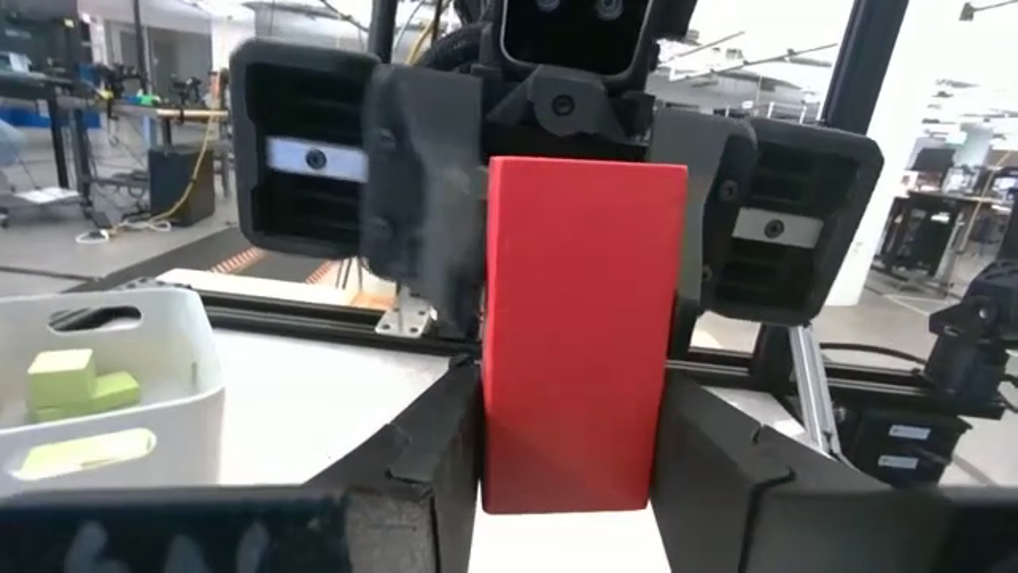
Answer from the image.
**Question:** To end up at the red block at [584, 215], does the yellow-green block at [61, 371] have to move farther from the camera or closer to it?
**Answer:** closer

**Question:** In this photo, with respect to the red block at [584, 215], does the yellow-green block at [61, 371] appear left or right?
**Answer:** left

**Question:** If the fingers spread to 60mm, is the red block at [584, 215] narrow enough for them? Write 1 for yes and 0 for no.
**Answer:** 1

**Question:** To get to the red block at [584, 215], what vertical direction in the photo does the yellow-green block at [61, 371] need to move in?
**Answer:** up

